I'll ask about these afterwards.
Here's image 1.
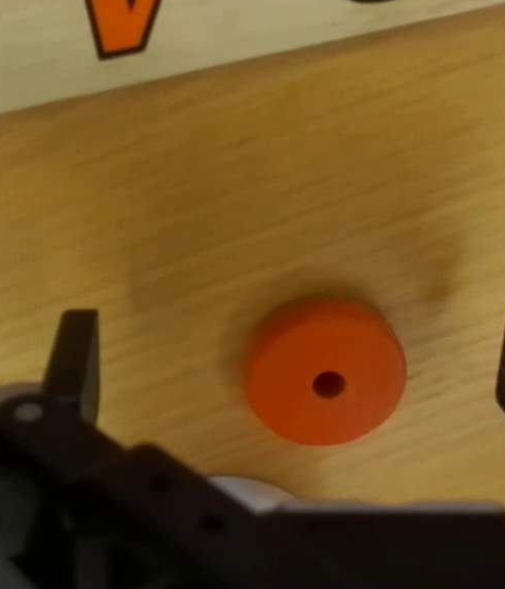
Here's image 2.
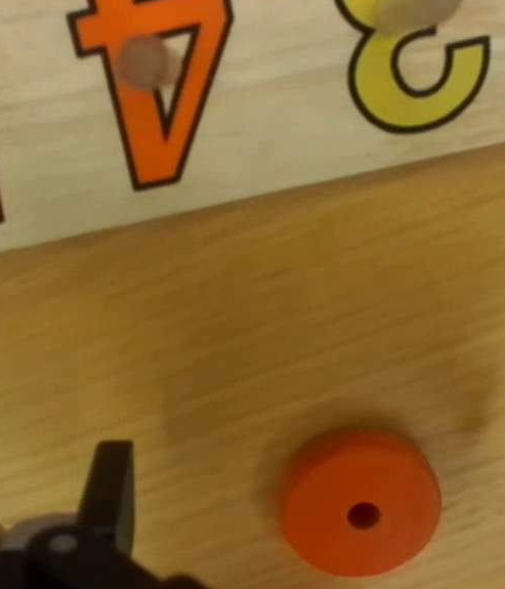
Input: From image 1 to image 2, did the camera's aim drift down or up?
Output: Up.
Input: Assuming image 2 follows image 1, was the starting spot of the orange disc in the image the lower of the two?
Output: No.
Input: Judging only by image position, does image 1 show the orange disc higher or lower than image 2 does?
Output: Higher.
